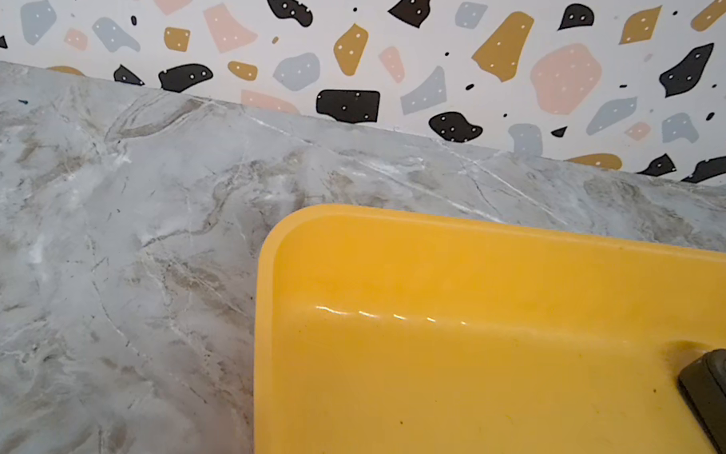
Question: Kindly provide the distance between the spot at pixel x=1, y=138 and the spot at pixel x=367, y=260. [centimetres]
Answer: About 27.4cm, straight-line.

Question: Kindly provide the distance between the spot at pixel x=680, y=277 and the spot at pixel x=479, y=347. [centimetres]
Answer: About 11.8cm, straight-line.

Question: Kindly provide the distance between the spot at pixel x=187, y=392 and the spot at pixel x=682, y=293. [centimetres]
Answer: About 29.6cm, straight-line.

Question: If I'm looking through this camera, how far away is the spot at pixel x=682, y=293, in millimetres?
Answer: About 376mm from the camera.

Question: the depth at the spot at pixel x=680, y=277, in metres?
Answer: Maybe 0.368m.

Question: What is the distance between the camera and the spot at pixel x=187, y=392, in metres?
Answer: 0.274m from the camera.

